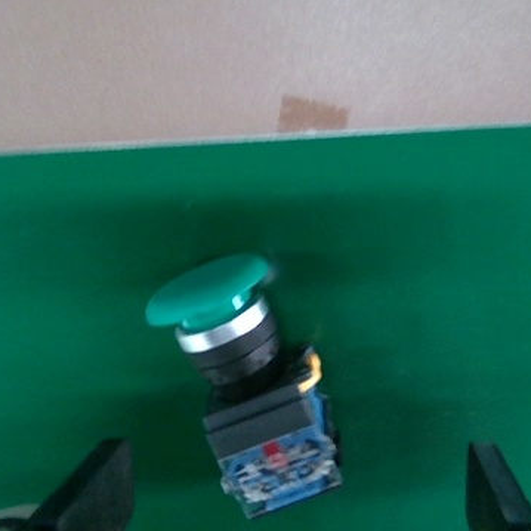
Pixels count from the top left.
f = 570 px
Could you tell me how far to the left or right the green-capped button is from the fingers, in cm?
2.9 cm to the left
In the approach direction, what's the distance between the fingertips and the green-capped button, in cm?
1.2 cm
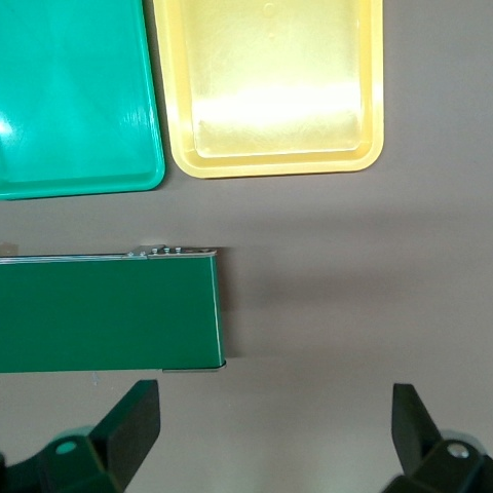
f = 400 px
Could you tell me how far to the left or right the tray at pixel column 274, row 81 is from the fingers, in cm?
2.5 cm to the left
In the approach direction, what's the distance between the fingertips and the tray at pixel column 274, row 81, in cm?
36.6 cm
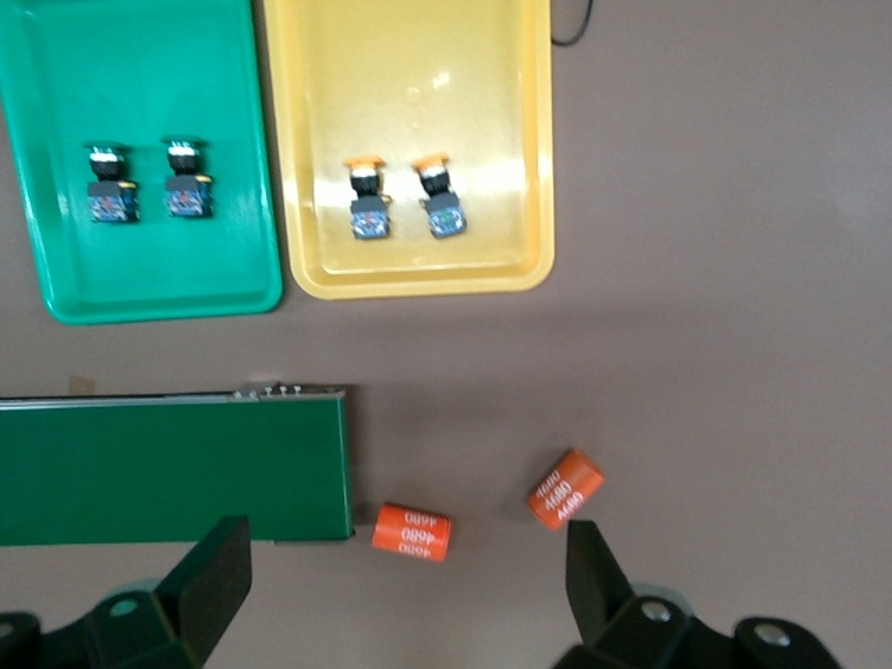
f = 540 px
Could you tell me how far to the left or right the orange numbered cylinder at pixel column 574, row 480 is from the fingers, in cm?
14.7 cm to the right
In the approach direction, what's the distance between the fingertips and the orange numbered cylinder at pixel column 574, row 480, in cm?
39.3 cm
